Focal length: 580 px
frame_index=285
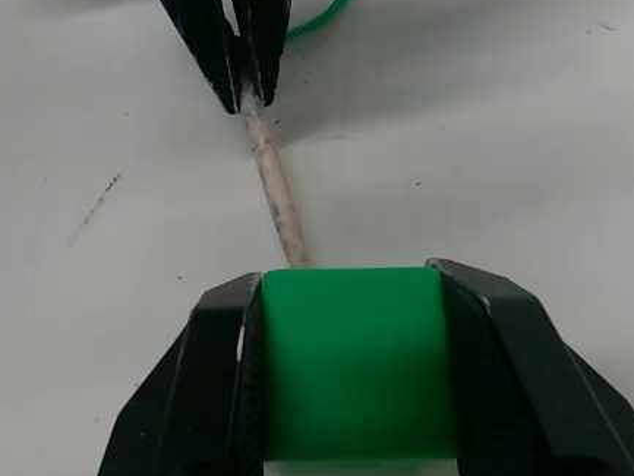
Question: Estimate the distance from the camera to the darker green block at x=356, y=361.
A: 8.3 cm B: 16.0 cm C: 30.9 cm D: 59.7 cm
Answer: A

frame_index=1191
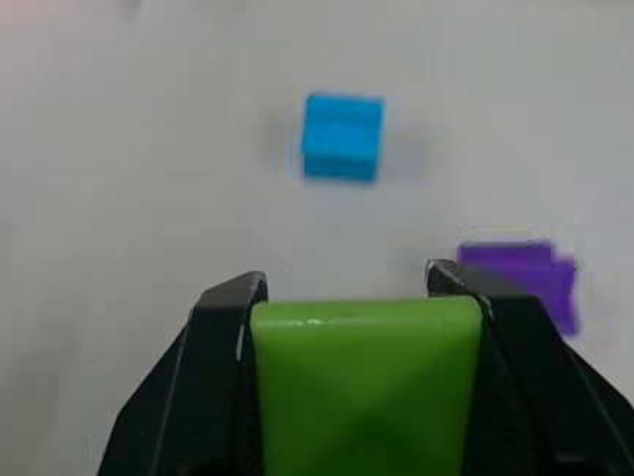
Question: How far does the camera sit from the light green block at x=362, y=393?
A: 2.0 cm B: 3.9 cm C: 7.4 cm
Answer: C

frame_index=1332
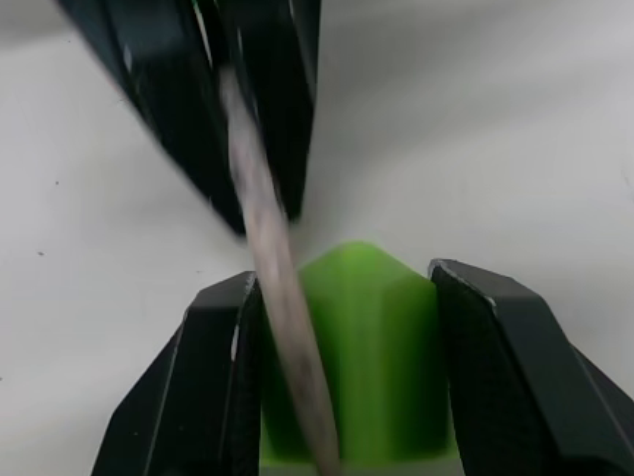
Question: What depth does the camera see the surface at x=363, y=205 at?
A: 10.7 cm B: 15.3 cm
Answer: A

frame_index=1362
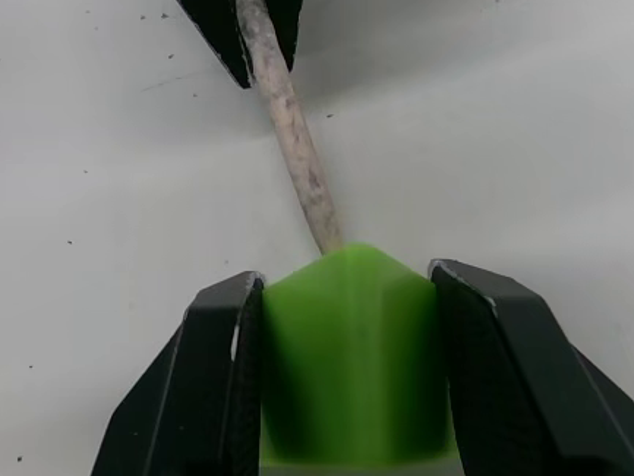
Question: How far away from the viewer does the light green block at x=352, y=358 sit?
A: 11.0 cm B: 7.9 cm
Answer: B

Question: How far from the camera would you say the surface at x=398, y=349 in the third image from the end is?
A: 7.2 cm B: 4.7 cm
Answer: A

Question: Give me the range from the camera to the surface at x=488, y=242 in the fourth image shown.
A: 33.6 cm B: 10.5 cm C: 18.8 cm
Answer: B

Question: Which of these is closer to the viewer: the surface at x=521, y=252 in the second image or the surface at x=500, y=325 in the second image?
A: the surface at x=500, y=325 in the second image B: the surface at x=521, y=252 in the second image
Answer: A

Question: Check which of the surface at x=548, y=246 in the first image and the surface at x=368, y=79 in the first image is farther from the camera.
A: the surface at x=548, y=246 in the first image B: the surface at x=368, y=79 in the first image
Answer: B

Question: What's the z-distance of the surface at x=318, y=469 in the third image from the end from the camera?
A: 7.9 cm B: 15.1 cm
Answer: A

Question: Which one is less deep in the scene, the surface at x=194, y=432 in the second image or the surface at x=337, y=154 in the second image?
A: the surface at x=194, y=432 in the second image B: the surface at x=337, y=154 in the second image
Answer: A

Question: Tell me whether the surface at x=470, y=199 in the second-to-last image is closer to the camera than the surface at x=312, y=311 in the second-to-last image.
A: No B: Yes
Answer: A

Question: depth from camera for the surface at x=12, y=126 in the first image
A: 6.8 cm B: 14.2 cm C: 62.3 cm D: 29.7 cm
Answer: B

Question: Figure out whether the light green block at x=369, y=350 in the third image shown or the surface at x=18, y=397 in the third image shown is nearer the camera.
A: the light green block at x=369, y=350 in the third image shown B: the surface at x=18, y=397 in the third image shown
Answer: A

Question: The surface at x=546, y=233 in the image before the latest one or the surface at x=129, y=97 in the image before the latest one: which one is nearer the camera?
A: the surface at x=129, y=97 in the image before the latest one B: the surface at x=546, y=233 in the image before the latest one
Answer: A

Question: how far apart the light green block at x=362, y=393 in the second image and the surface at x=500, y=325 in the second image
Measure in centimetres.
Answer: 1.9 cm

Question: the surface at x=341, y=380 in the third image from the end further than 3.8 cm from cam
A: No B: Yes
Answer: B

